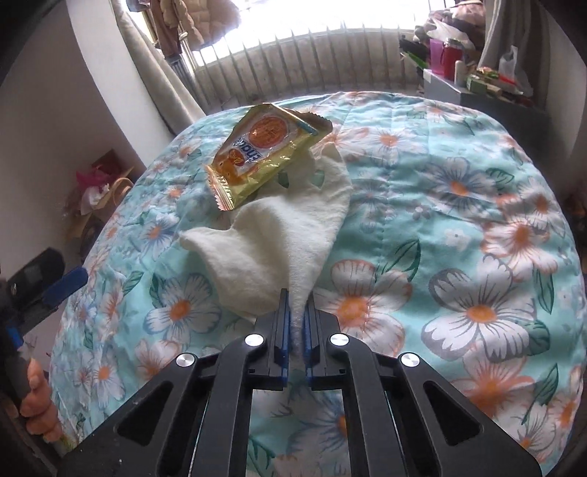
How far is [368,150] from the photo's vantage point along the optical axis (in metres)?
0.173

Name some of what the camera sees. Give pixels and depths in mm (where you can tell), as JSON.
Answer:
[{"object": "cluttered grey cabinet", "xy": [476, 102]}, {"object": "floral bed quilt", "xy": [458, 206], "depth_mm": 127}, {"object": "white cloth", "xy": [279, 242], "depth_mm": 129}]

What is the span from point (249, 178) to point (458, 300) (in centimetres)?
17.1

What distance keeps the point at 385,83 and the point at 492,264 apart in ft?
7.177

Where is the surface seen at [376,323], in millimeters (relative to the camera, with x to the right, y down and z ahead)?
(40, 42, 107)

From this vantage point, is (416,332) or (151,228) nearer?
(416,332)

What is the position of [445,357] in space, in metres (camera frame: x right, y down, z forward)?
(0.071, 0.056, 0.083)

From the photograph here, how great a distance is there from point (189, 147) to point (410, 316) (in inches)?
14.02

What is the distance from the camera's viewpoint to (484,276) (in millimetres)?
97

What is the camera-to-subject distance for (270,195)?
17.8 cm

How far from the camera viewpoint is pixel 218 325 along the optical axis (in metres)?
0.127

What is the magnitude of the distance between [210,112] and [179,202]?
2.115m

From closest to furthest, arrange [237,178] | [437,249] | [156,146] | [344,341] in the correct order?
[344,341] < [437,249] < [237,178] < [156,146]

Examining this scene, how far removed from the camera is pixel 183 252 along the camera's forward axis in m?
0.171

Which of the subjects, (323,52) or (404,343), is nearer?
(404,343)

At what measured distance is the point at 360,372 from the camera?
60mm

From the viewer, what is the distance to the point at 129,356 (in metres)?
0.123

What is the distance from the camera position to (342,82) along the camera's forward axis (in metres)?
1.682
